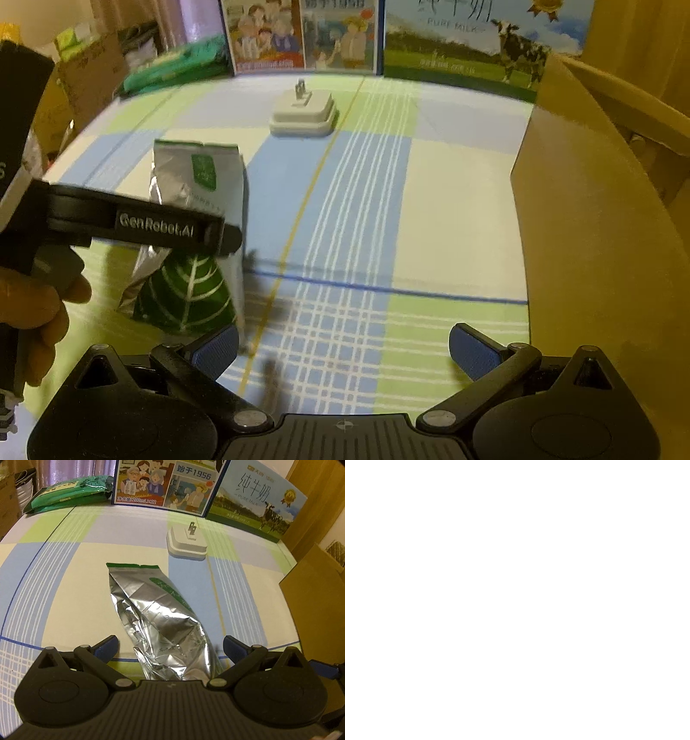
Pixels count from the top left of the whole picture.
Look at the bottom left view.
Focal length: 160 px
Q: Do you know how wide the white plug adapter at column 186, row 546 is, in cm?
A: About 6.5 centimetres across.
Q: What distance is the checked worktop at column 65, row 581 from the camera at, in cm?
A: Roughly 17.6 centimetres.
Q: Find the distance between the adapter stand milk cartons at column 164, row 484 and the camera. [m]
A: Approximately 0.278 metres.
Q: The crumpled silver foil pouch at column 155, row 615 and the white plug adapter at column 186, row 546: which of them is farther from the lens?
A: The white plug adapter lies farther out.
